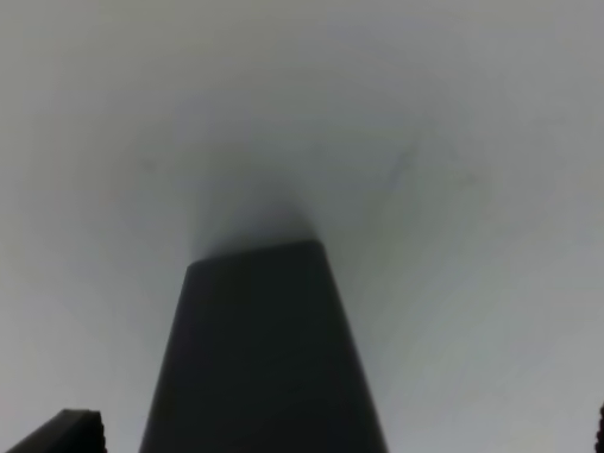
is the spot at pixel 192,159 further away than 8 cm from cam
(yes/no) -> Yes.
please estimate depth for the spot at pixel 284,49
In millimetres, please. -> 150
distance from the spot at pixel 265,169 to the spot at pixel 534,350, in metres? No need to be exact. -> 0.08
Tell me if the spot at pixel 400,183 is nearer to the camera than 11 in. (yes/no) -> Yes.
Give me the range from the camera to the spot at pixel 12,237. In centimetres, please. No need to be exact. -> 16
